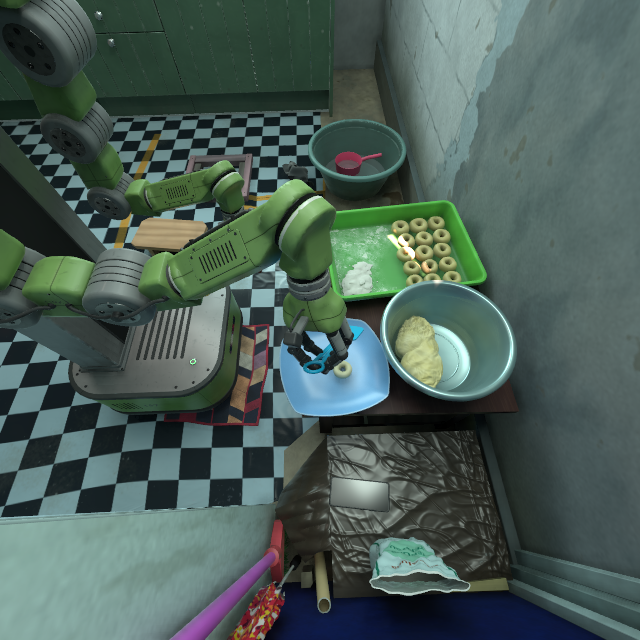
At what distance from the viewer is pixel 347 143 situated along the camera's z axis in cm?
170.4

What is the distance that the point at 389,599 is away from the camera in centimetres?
71.8

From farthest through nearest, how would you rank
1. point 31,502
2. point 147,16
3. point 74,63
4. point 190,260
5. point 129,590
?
point 147,16
point 31,502
point 74,63
point 190,260
point 129,590

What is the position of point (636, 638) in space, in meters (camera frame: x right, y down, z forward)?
(0.423, 0.426, 0.434)

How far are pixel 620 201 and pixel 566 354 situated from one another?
28.2 cm

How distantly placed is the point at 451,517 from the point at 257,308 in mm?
957

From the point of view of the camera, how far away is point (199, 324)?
1.024 meters

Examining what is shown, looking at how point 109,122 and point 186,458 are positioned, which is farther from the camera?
point 186,458

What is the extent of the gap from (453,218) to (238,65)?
1547mm

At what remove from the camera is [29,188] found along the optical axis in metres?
0.666

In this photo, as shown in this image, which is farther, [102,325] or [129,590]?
[102,325]

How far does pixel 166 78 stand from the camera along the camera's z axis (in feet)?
5.893

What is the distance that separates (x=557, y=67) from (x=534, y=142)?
12.8cm

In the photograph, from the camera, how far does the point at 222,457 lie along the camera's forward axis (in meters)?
1.065

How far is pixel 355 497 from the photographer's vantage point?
0.822m

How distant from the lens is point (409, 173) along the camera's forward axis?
1.522 metres

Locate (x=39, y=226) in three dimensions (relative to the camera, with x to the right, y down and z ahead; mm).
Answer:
(-593, -198, 687)

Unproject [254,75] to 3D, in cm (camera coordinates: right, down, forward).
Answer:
(-36.2, -135.3, 179.8)

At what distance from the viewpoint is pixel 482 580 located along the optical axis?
29.04 inches

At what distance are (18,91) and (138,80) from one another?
69.2 centimetres

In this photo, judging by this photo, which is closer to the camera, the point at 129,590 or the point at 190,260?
the point at 129,590

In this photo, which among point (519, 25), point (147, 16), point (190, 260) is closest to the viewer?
point (190, 260)

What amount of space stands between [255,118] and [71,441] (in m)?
1.942
